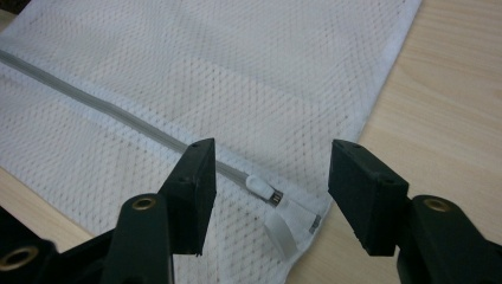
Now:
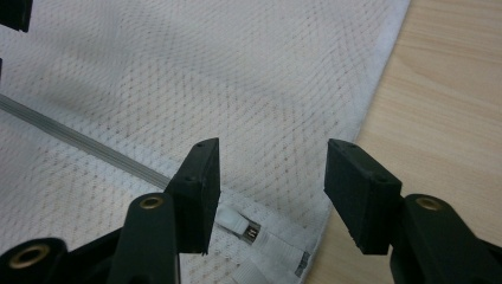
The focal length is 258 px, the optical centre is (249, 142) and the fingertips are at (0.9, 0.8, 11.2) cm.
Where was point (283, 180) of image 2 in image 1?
[301, 161]
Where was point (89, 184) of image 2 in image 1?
[140, 156]
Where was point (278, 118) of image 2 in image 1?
[298, 111]
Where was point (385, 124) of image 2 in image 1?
[386, 121]
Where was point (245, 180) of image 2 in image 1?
[270, 159]
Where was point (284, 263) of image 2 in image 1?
[301, 222]
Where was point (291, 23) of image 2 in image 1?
[311, 32]
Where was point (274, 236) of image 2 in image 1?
[293, 202]
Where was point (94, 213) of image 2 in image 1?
[144, 180]
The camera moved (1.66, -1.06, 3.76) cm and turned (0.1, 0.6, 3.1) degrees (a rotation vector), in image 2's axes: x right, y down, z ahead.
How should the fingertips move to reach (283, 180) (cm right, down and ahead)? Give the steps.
In image 1: (301, 161)
Lens distortion: small
With the camera's turn undone = (301, 161) rotated by (-0.1, -0.6, -3.1) degrees = (299, 159)
Disparity in y = 159 - 180 = -21 px
Pixels from centre = 159 - 142 = 17 px
Depth = (focal length * move down - pixels from centre * move ahead) / disparity = (258 * (-1.06) - 17 * 3.76) / (-21) = (-273.48 - 63.92) / (-21) = -337.4 / (-21) = 16.1 cm
Right of the camera = (x - centre x) * depth / focal length = (283 - 249) * 16.1 / 258 = 2.1 cm
Down from the camera = (y - centre y) * depth / focal length = (180 - 142) * 16.1 / 258 = 2.4 cm
Offset = (right, down, depth) - fingertips = (2.1, 2.4, 16.1) - (0.9, 0.8, 11.2) = (1.2, 1.6, 4.9) cm
Would closing now pinch that exact spot? no
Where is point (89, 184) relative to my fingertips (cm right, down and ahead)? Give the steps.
In image 1: (140, 156)
Lens distortion: small
With the camera's turn undone = (140, 156) rotated by (-0.1, -0.6, -3.1) degrees = (138, 162)
Disparity in x = 138 - 89 = 49 px
Pixels from centre = 138 - 249 = -111 px
Depth = (focal length * move right - pixels from centre * move ahead) / disparity = (258 * 1.66 - (-111) * 3.76) / 49 = (428.28 - (-417.36)) / 49 = 845.64 / 49 = 17.3 cm
Right of the camera = (x - centre x) * depth / focal length = (89 - 249) * 17.3 / 258 = -10.7 cm
Down from the camera = (y - centre y) * depth / focal length = (184 - 142) * 17.3 / 258 = 2.8 cm
Offset = (right, down, depth) - fingertips = (-10.7, 2.8, 17.3) - (0.9, 0.8, 11.2) = (-11.6, 2.0, 6.1) cm
Would closing now pinch that exact spot? no
